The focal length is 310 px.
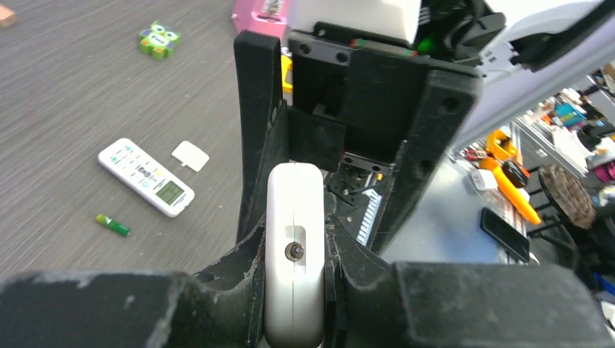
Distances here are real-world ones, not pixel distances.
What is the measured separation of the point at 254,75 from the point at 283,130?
0.142 feet

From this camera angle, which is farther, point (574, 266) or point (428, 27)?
point (574, 266)

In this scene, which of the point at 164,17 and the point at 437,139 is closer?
the point at 437,139

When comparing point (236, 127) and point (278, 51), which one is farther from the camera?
point (236, 127)

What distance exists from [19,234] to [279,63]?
15.62 inches

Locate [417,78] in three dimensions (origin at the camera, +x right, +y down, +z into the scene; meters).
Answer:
(0.051, -0.045, 0.146)

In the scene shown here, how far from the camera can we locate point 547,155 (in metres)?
1.222

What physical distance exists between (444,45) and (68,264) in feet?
1.479

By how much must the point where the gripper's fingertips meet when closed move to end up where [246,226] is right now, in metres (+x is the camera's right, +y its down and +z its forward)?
(-0.032, 0.011, 0.031)

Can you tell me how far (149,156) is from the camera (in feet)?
1.467

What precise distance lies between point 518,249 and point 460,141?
317mm

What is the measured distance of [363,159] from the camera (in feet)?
0.691

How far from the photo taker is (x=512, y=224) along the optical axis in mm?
858

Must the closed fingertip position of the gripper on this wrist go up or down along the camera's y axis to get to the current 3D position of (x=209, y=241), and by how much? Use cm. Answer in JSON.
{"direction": "down", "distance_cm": 8.0}

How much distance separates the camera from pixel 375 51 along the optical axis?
144mm

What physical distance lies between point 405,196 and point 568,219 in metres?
1.799

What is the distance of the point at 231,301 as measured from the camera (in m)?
0.045

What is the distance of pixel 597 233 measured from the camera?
233.8cm

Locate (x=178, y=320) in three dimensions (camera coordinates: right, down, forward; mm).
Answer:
(-13, 15, 32)

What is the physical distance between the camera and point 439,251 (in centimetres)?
67.9

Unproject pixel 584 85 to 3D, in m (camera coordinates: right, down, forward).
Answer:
(0.681, -0.218, 0.761)

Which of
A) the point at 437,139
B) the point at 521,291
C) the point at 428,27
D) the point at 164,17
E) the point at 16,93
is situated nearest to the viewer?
the point at 521,291

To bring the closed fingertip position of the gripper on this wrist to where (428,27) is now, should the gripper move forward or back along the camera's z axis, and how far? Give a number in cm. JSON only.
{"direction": "forward", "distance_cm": 6.1}

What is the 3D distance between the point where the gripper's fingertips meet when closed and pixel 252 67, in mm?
76

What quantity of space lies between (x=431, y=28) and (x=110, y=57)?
51.7cm

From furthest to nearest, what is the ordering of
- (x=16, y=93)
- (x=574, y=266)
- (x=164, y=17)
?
(x=574, y=266) → (x=164, y=17) → (x=16, y=93)

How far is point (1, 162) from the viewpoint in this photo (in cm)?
37.9
